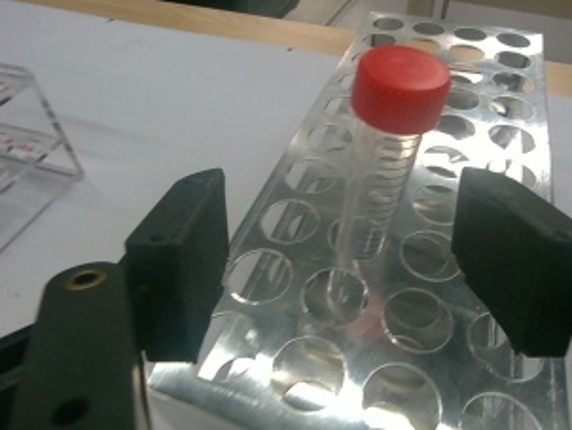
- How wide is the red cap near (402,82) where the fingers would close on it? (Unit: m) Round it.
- Close to 0.02 metres.
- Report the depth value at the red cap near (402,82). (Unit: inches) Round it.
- Roughly 3 inches from the viewpoint.
